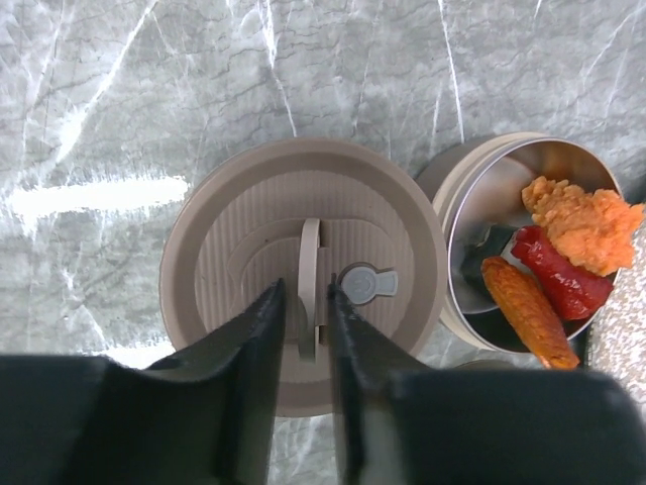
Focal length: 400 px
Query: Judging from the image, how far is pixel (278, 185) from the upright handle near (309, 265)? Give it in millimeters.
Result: ~39 millimeters
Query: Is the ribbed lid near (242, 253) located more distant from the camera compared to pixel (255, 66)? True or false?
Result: false
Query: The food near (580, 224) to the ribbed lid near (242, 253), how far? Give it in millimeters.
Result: ~166 millimeters
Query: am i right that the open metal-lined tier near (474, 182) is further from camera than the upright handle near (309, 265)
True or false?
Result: true
